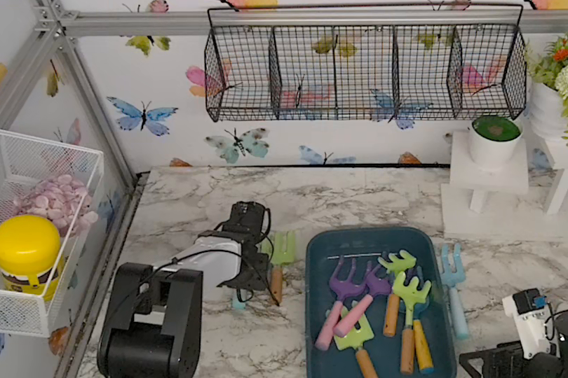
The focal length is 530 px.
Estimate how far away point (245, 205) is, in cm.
87.4
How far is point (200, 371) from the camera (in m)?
0.936
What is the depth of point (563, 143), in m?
0.865
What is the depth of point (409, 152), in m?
1.261
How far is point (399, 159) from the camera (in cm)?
127.9
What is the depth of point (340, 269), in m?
1.066
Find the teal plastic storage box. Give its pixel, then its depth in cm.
(337, 377), 91.6 cm
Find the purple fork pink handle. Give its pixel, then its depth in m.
(342, 289), 1.034 m
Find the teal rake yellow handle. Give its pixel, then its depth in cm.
(424, 359), 92.8 cm
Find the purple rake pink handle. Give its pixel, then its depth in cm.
(376, 283), 103.9 cm
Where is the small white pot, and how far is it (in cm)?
(494, 138), 97.4 cm
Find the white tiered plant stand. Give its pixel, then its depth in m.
(559, 193), 1.093 m
